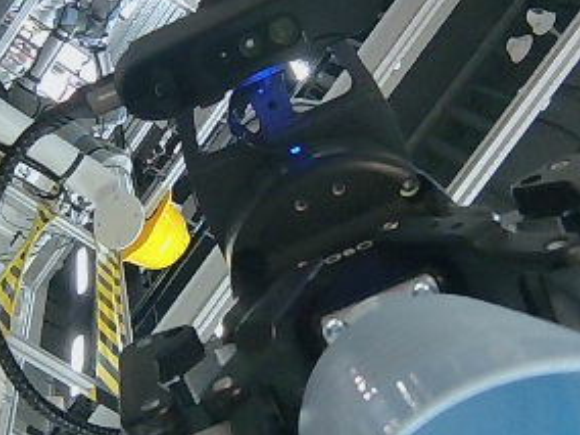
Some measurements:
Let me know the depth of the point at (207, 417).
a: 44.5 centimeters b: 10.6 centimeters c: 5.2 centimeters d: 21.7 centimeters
d: 21.7 centimeters
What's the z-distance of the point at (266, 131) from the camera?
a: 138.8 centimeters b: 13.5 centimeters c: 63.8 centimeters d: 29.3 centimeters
d: 29.3 centimeters
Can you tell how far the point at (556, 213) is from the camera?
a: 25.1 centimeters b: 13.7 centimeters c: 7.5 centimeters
a: 25.1 centimeters
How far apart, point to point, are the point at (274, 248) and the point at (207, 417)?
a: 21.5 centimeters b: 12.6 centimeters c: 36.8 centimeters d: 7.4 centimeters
d: 7.4 centimeters
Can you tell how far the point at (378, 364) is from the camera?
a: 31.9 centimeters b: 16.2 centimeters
b: 16.2 centimeters
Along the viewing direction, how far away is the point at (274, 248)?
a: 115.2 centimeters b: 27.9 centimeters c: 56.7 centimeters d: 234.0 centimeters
b: 27.9 centimeters
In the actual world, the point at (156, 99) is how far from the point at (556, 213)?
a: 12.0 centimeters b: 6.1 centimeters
a: 12.0 centimeters
